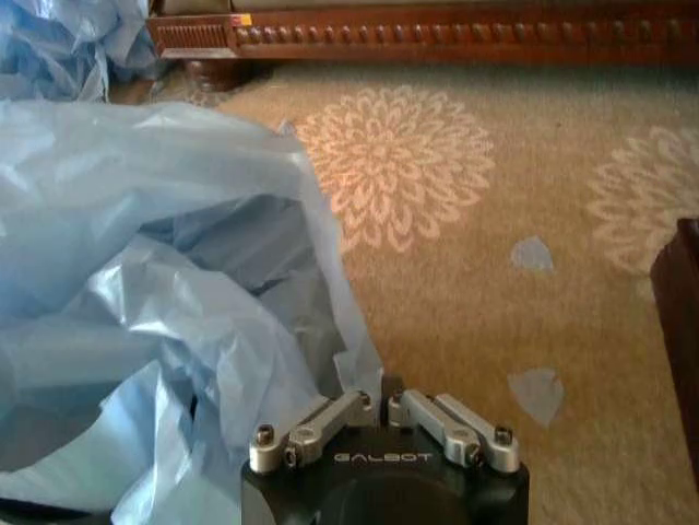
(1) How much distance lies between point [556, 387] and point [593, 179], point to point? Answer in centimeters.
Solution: approx. 33 centimeters
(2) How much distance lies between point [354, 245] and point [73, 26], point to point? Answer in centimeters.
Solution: approx. 95 centimeters
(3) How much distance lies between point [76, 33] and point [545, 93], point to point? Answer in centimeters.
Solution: approx. 120 centimeters
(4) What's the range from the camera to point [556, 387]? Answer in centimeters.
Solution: approx. 43 centimeters
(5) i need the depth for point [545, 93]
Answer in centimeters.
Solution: approx. 77 centimeters
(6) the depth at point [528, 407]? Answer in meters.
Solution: approx. 0.42 meters
